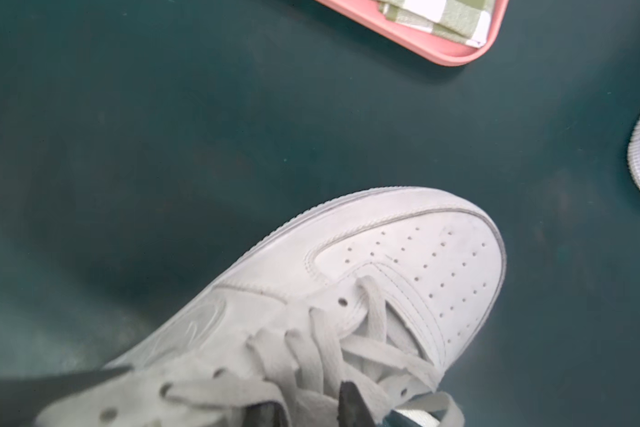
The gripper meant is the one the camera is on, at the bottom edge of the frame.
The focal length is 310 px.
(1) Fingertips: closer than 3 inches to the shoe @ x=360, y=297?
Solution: Yes
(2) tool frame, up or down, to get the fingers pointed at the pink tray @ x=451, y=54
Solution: Up
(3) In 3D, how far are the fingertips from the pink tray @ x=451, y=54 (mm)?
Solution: 221 millimeters
